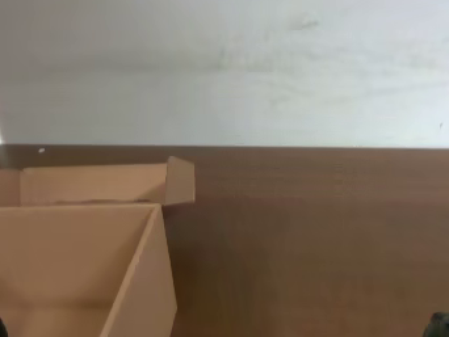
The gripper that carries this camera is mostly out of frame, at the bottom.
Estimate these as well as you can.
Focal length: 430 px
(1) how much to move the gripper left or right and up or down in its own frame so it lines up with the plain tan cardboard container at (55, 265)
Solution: You'd move 13 cm left and 14 cm down.
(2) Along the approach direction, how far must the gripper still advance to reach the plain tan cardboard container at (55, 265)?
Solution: Approx. 21 cm.
